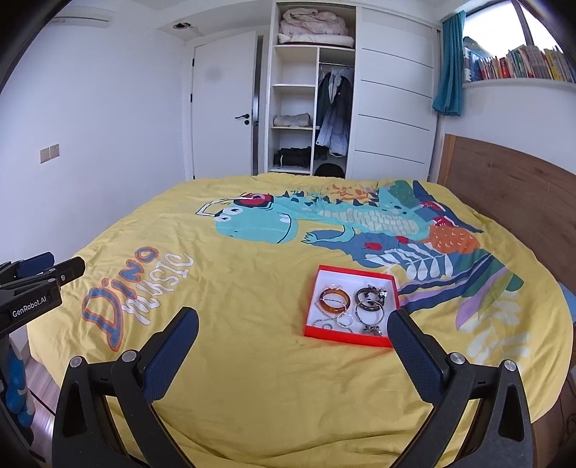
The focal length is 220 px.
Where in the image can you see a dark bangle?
[370,295]

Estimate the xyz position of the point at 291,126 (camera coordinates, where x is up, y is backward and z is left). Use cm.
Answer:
(99.0, -165.9, 1.2)

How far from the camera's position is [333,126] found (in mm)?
1578

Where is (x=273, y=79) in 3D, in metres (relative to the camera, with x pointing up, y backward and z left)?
(1.355, -1.434, 0.161)

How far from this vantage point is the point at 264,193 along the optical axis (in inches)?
44.65

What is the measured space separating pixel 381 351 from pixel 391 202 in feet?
3.04

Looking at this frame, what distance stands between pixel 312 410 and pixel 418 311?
0.33 meters

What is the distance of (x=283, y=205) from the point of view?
3.250 ft

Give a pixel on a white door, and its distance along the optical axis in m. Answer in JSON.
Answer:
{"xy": [223, 107], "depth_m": 1.917}

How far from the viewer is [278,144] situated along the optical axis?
1.95 metres

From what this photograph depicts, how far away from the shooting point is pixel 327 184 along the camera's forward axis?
4.287 ft

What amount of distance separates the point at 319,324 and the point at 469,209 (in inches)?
38.66

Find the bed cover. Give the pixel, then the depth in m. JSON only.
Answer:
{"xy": [251, 360], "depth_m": 0.371}

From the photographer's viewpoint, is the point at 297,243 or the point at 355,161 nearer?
the point at 297,243

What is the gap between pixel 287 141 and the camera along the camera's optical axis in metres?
2.00

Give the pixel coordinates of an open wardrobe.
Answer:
(309, 107)

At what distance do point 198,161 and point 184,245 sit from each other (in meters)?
2.08

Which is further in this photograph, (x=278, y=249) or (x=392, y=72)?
(x=392, y=72)

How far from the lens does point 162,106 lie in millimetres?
1673

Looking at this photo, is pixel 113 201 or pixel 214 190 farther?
pixel 113 201

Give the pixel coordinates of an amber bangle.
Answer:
(333, 299)

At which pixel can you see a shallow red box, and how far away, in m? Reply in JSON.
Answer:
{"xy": [313, 332], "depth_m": 0.417}

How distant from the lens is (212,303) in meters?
0.49
